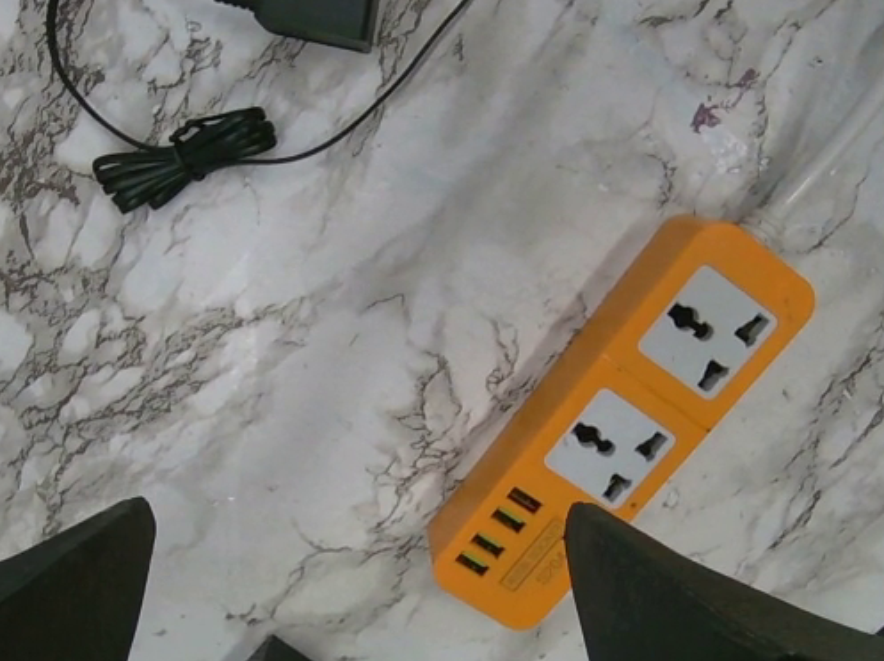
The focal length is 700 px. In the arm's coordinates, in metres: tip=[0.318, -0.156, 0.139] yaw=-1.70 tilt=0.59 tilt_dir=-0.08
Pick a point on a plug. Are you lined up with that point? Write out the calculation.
Plug: at (338, 20)
Spot straight below the gripper: (383, 384)
Error right in the picture ~ -0.012 m
Error up in the picture ~ 0.117 m
Picture right, in the arm's axes = (cos(yaw), sin(yaw)) = (cos(-1.70), sin(-1.70)) = (-0.129, -0.992)
Picture up, in the arm's axes = (-sin(yaw), cos(yaw)) = (0.992, -0.129)
Move = error right * picture right + error up * picture up = -0.012 * (-0.129, -0.992) + 0.117 * (0.992, -0.129) = (0.118, -0.003) m
New position = tip + move = (0.318, -0.156) + (0.118, -0.003) = (0.436, -0.159) m
Distance to move = sqrt(0.118**2 + (-0.003)**2) = 0.118 m
Lined up (within 0.02 m)? 0.118 >= 0.02, so no
